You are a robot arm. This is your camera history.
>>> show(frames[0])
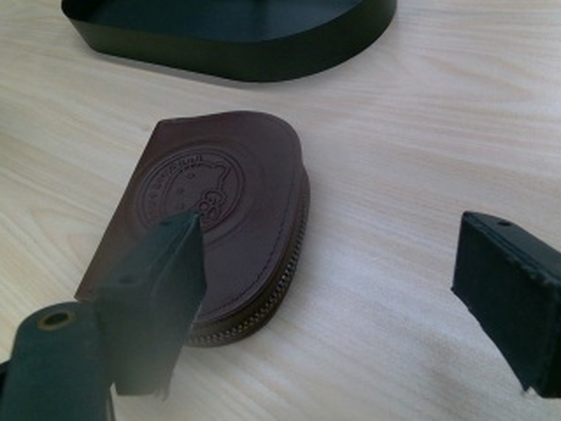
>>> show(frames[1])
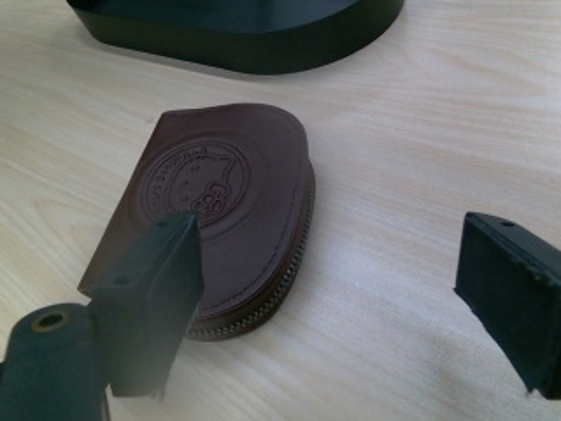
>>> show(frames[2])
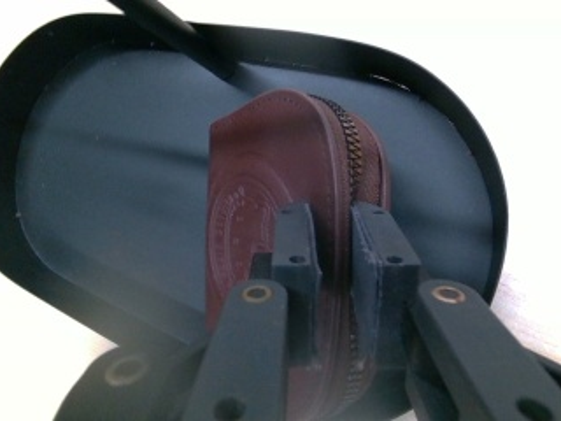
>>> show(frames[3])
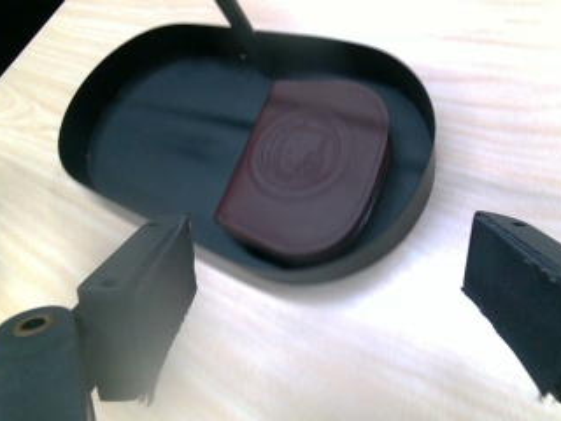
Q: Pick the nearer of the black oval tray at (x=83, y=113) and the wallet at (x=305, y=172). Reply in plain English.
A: Comparing how far the black oval tray at (x=83, y=113) and the wallet at (x=305, y=172) are from the camera, the nearer is the wallet.
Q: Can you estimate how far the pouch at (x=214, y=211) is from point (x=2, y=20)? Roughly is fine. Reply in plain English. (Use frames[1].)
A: The straight-line distance between point (x=2, y=20) and the pouch at (x=214, y=211) is 42 centimetres.
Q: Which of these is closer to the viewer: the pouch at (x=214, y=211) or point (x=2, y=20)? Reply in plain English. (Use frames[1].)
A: Of the pouch at (x=214, y=211) and point (x=2, y=20), nearest the camera position is the pouch at (x=214, y=211).
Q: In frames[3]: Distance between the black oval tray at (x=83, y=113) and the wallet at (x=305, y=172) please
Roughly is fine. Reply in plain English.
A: The vector from the black oval tray at (x=83, y=113) to the wallet at (x=305, y=172) has a length of 23 centimetres.
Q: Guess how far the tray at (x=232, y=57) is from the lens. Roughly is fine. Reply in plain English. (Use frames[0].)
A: From where the picture was taken, the tray at (x=232, y=57) is about 24 centimetres away.
